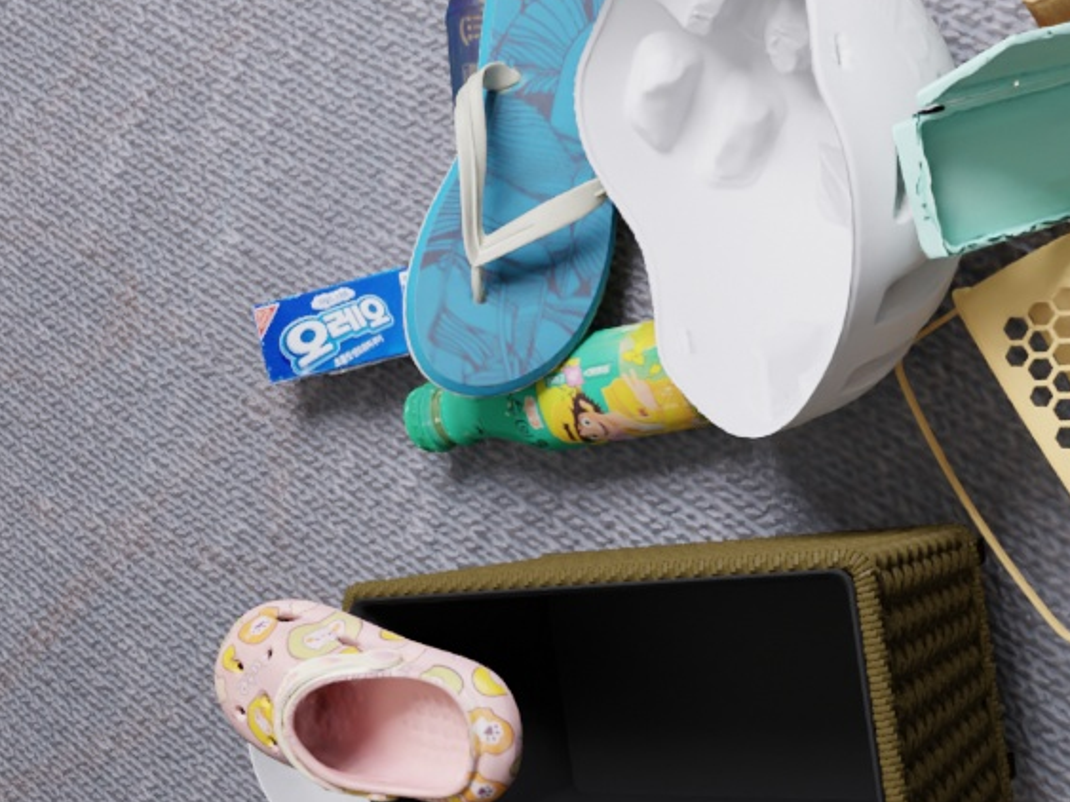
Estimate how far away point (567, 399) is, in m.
1.033
